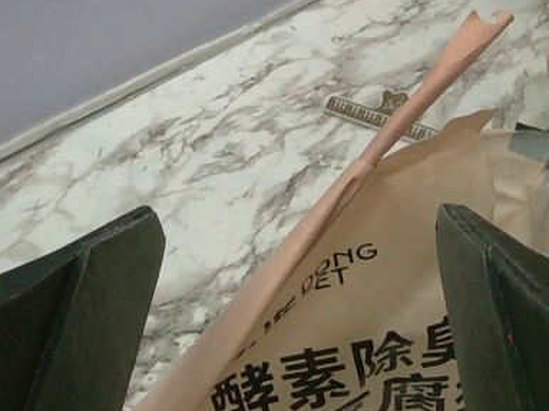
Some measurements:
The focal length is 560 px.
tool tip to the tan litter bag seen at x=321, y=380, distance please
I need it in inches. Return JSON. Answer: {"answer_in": 3.4}
